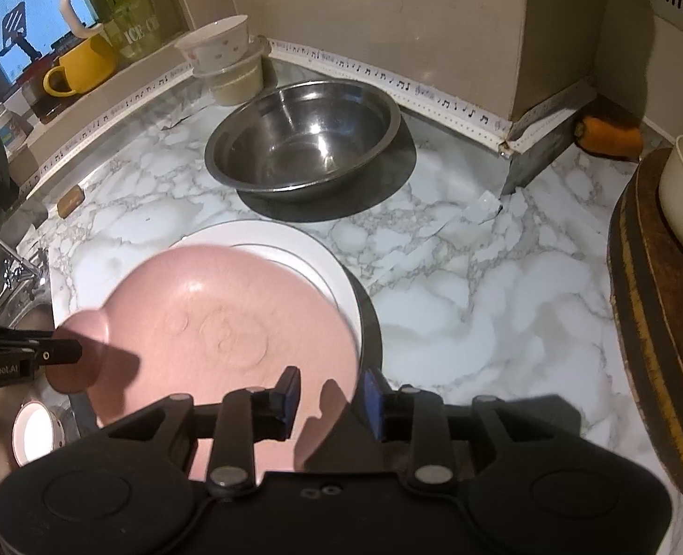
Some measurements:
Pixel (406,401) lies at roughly 9.6 centimetres from the camera.
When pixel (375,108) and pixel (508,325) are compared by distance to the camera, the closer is pixel (508,325).
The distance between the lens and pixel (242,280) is 21.8 centimetres.
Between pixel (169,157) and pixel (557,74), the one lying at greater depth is pixel (169,157).
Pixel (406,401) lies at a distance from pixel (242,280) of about 15.1 centimetres.
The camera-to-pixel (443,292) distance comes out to 25.4 centimetres.
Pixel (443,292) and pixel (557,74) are 24.1 centimetres apart.
